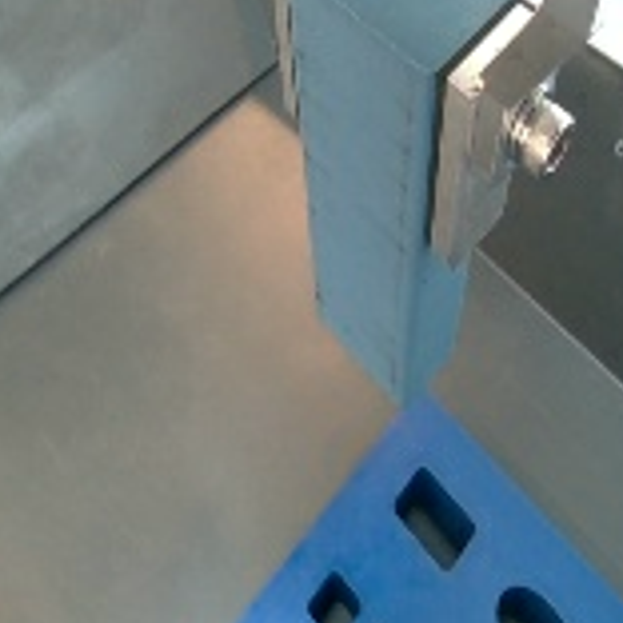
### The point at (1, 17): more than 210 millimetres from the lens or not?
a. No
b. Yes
b. Yes

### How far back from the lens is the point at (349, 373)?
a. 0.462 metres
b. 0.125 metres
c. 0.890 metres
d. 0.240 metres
a. 0.462 metres

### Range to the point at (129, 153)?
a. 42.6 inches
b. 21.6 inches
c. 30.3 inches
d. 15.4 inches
b. 21.6 inches

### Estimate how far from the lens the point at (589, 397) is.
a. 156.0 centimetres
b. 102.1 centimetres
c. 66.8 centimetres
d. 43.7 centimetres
d. 43.7 centimetres

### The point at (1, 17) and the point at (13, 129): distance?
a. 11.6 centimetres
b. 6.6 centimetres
b. 6.6 centimetres

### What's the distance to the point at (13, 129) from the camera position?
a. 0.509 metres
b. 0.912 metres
a. 0.509 metres

